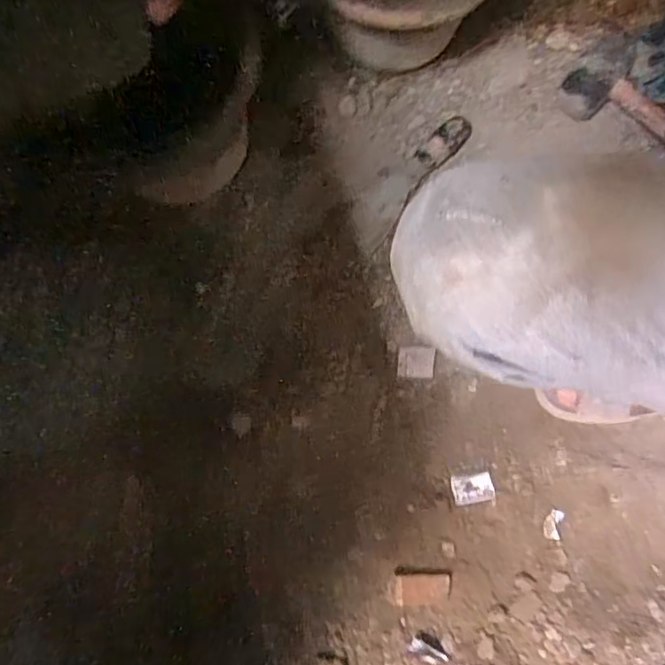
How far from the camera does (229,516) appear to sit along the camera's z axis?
60.9 cm

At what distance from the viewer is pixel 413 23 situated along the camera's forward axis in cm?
60.5

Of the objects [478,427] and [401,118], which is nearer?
[478,427]

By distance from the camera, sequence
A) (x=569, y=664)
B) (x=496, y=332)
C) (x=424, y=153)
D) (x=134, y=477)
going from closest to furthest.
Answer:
(x=496, y=332) < (x=569, y=664) < (x=134, y=477) < (x=424, y=153)

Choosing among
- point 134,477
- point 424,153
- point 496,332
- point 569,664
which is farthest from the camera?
point 424,153

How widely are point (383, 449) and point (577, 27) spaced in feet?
1.969

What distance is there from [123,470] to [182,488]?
6.3 centimetres

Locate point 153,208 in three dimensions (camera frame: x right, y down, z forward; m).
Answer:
(-0.204, -0.141, 0.697)

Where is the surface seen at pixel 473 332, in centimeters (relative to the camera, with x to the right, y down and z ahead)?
(7.7, 0.0, 31.1)

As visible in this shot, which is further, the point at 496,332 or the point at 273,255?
the point at 273,255

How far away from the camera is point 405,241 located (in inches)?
13.25

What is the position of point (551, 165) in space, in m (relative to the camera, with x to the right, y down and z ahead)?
(0.117, -0.089, 0.307)

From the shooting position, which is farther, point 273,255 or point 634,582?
point 273,255

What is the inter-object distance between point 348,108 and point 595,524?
56.8 centimetres

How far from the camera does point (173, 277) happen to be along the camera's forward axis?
69.2cm

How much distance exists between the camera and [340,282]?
688mm

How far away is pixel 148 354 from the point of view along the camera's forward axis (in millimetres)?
670

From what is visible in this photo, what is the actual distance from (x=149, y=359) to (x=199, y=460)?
0.130 meters

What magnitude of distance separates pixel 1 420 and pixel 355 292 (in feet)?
1.286

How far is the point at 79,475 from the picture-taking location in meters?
0.609

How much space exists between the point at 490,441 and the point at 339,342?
201 mm

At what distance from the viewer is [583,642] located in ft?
1.764

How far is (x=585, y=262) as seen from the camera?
11.70 inches
